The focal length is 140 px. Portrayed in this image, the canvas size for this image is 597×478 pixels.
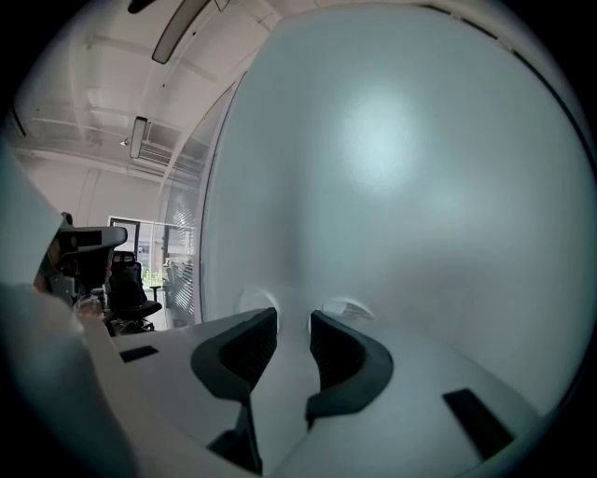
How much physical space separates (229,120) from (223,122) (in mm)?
56

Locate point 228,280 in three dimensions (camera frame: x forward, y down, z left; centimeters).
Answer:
(39.7, 12.4, 20.8)

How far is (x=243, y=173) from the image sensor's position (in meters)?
0.409

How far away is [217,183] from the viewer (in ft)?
1.666

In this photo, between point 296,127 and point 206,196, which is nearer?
point 296,127

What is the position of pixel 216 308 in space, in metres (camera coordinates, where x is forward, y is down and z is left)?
(0.427, 0.240, 0.277)

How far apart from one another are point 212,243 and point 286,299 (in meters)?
0.368

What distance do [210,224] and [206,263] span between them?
154 millimetres

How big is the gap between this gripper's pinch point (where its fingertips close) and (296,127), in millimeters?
403

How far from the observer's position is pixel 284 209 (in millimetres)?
306

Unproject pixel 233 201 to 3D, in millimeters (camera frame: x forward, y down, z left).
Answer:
(427, -125, 203)

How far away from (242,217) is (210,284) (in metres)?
0.291

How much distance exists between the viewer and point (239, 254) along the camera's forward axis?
0.378 metres

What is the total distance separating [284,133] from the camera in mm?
332

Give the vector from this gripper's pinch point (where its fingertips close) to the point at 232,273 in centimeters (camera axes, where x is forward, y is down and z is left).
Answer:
(28.0, 4.4, 17.9)

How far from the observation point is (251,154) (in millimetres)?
399

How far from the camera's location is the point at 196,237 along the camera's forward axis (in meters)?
0.538

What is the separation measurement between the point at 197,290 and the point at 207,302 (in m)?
0.085

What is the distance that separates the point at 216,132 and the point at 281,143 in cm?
56.7

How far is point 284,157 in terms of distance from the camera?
0.320m

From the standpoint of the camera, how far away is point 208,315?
18.02 inches
